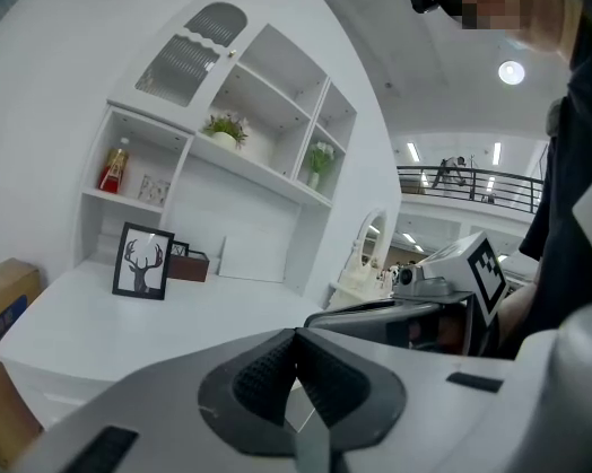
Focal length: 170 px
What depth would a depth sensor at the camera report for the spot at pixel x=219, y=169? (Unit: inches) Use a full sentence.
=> Seen from the camera, the spot at pixel x=219, y=169 lies at a depth of 28.8 inches.
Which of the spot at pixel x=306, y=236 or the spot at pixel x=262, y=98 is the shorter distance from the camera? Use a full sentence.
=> Measured from the camera, the closer of the spot at pixel x=306, y=236 and the spot at pixel x=262, y=98 is the spot at pixel x=262, y=98.
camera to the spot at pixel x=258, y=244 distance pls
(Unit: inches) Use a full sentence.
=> Relative to the camera, the spot at pixel x=258, y=244 sits at a depth of 36.5 inches.
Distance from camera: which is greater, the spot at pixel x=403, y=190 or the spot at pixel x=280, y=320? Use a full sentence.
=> Checking the spot at pixel x=403, y=190 against the spot at pixel x=280, y=320, the farther from the camera turns out to be the spot at pixel x=403, y=190.
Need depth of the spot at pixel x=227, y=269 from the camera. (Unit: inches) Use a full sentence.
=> Measured from the camera, the spot at pixel x=227, y=269 is 31.9 inches away.
